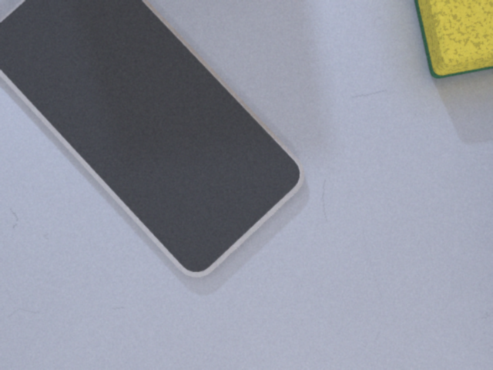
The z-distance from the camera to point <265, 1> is 40.7cm.
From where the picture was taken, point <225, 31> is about 40.6cm away.
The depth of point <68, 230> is 39.6cm.
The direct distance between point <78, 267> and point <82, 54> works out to 9.3cm.
